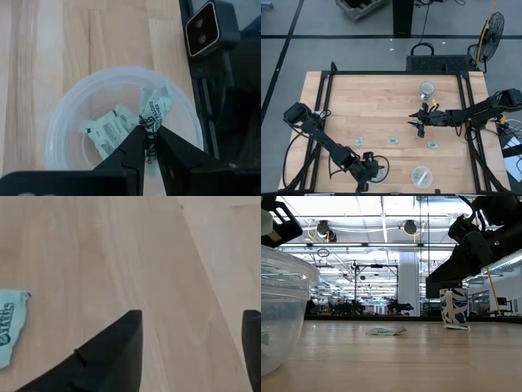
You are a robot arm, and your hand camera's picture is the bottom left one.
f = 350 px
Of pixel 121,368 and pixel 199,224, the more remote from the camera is pixel 199,224.
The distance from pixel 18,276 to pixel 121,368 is 0.206 metres.
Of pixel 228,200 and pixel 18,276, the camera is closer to pixel 18,276.
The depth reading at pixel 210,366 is 0.211 metres.
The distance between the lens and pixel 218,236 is 0.285 metres.
